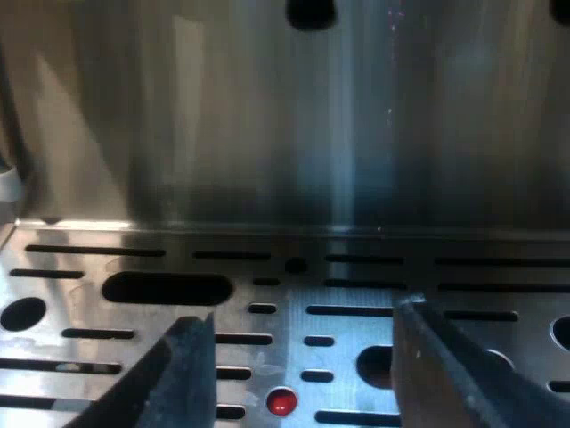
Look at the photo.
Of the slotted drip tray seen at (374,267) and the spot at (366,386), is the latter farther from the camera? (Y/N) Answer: N
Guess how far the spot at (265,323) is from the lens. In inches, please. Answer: 8.6 inches
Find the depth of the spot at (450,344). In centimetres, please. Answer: 9.4 centimetres
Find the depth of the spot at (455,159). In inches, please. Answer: 9.2 inches
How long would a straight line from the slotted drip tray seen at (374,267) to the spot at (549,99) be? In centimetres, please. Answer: 9.7 centimetres
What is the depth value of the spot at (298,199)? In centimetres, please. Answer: 25.3 centimetres
